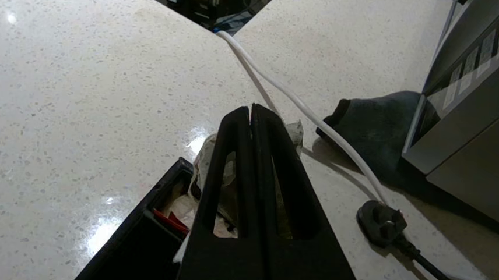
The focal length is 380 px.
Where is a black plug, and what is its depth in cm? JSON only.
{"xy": [383, 224], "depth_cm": 32.0}
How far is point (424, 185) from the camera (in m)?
0.359
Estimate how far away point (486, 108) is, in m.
0.279
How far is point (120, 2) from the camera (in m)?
0.461
